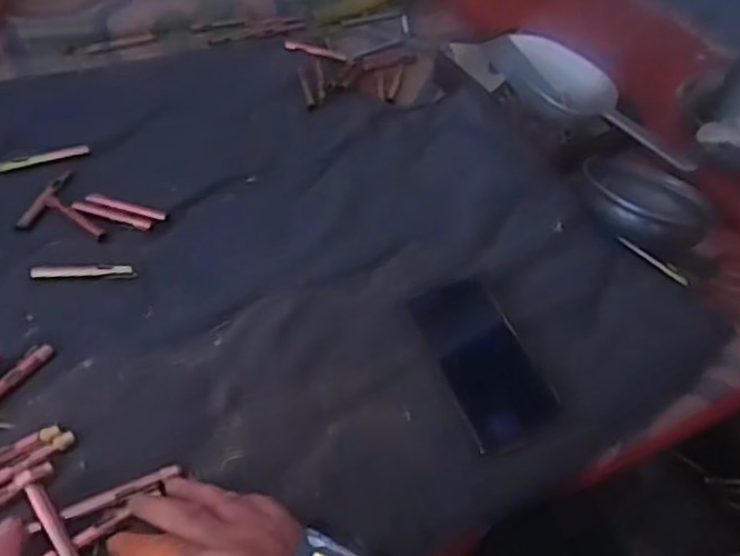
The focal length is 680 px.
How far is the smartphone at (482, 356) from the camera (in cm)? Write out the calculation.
Edge pixels: (444, 285), (524, 444)
True span across the line of sight ~ 14.7 cm
Span in pixels = sqrt((524 - 444)**2 + (444 - 285)**2) = 178 px
Distance from the camera = focal length * true span / span in pixels = 680 * 14.7 / 178 = 56.2 cm
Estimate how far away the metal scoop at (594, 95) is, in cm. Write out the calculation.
Edge pixels: (484, 44), (697, 163)
True span across the line of sight ~ 29.7 cm
Span in pixels = sqrt((697 - 484)**2 + (163 - 44)**2) = 244 px
Distance from the camera = focal length * true span / span in pixels = 680 * 29.7 / 244 = 82.8 cm
